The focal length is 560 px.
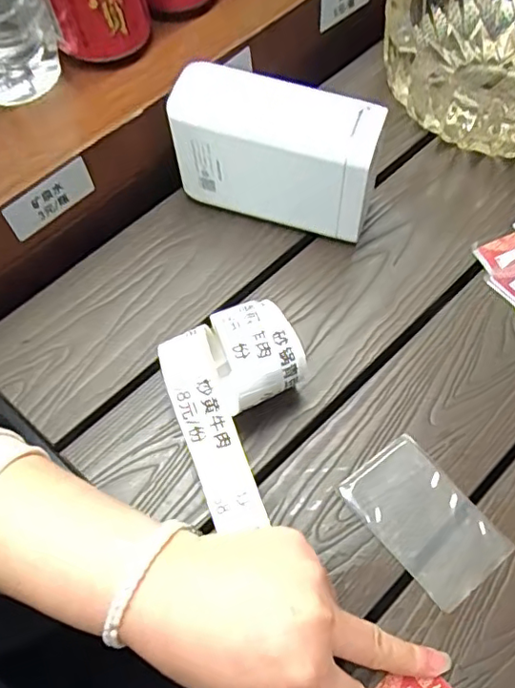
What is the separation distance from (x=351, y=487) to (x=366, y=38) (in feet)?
1.28

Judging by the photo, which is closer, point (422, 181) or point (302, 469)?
point (302, 469)

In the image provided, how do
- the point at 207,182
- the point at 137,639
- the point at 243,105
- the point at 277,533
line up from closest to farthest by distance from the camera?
the point at 137,639, the point at 277,533, the point at 243,105, the point at 207,182

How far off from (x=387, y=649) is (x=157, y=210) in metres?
0.33

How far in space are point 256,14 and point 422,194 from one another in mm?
168

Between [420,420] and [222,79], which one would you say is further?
[222,79]

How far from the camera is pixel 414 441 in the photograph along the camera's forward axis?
13.06 inches

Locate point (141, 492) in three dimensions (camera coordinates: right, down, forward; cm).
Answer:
(-6.6, 8.9, 32.1)

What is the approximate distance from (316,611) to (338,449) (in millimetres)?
126

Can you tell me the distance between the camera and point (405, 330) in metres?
0.38

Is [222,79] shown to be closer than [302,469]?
No

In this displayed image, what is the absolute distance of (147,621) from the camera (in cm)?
22.6

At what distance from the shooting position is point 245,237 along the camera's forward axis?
16.80 inches

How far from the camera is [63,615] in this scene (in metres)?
0.24

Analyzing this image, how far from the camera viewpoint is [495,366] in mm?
359

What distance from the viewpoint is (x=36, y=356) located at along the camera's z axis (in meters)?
0.38

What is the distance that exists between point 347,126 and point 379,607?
0.28 m

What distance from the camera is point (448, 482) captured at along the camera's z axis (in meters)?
0.32

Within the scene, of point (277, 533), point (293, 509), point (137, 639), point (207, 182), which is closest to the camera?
point (137, 639)

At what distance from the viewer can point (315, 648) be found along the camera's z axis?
0.21m

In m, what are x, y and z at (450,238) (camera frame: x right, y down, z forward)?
(0.141, -0.071, 0.418)

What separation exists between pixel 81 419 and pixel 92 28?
245 millimetres

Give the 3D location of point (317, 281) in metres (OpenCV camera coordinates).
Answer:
(0.043, -0.037, 0.400)
